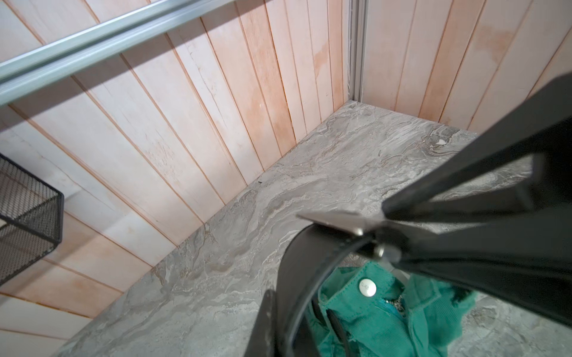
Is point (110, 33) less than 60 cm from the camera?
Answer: Yep.
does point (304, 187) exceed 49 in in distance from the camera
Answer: Nope.
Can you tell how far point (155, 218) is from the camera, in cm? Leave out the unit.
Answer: 42.4
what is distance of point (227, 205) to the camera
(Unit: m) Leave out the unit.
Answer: 0.520
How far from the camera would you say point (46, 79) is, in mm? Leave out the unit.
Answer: 229
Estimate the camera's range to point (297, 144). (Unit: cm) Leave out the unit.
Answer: 60.7
